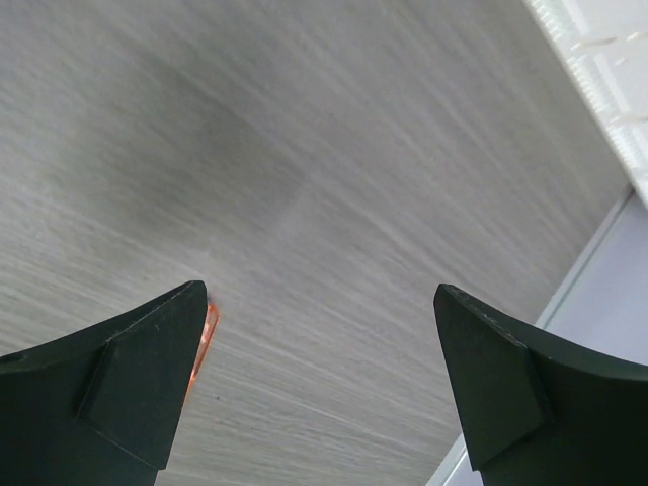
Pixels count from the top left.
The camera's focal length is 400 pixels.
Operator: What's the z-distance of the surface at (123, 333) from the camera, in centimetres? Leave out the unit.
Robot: 9.0
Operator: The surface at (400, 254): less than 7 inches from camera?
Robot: no
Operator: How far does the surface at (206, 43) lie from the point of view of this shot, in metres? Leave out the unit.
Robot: 0.189
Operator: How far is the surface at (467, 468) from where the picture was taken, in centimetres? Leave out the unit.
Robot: 39.9
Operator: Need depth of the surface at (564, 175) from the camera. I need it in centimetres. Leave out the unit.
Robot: 33.1
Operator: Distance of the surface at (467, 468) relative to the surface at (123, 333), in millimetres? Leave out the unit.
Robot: 419
